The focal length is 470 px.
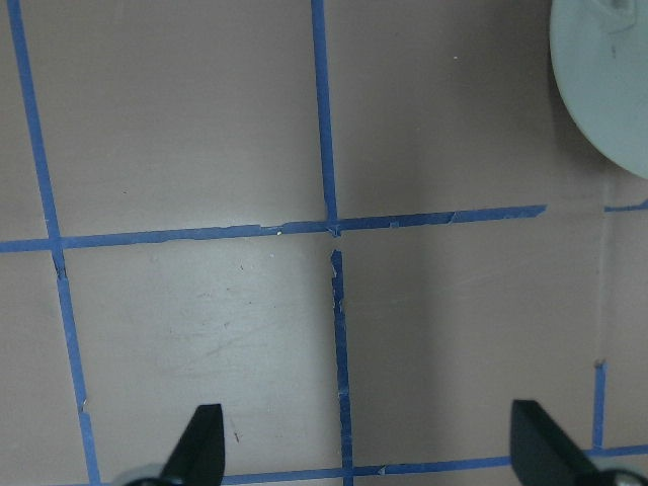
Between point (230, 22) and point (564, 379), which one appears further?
point (564, 379)

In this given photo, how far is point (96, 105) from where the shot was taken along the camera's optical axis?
1.268 feet

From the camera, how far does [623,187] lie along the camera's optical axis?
40.8 centimetres

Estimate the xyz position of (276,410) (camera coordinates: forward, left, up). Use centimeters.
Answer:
(43.9, 4.7, -15.5)

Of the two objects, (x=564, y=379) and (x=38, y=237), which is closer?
(x=38, y=237)

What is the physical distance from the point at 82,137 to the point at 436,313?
341 mm

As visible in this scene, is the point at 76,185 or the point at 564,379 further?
the point at 564,379

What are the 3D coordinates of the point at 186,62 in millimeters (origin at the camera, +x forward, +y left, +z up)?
(382, 114, 149)

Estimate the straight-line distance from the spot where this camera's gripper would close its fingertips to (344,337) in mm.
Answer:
269

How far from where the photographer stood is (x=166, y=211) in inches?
15.88

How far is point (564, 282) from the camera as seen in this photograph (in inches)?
16.64

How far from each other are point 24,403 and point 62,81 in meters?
0.29

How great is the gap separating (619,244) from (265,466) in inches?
15.14

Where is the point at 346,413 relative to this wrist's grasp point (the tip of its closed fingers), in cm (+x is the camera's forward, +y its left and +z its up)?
(28.1, -0.6, -10.1)

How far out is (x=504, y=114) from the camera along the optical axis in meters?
0.40

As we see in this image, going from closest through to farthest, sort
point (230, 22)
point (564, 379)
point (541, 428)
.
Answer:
point (541, 428)
point (230, 22)
point (564, 379)

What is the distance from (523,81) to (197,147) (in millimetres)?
278

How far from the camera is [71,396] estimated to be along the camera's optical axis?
0.43 m

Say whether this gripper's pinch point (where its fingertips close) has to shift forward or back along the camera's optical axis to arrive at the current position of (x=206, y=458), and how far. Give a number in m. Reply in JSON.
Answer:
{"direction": "back", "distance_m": 0.034}

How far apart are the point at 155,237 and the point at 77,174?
0.08 metres

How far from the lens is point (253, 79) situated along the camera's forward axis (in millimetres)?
386

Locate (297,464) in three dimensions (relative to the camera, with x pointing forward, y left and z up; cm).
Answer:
(45.0, 2.8, -21.0)

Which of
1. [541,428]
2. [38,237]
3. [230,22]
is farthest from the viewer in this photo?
[38,237]

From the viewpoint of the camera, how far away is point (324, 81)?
15.24 inches

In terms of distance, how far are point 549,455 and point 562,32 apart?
1.109ft

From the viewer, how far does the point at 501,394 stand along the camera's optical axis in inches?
17.36

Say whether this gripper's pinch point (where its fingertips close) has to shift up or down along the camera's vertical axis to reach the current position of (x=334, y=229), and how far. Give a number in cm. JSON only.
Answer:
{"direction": "up", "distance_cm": 7.1}
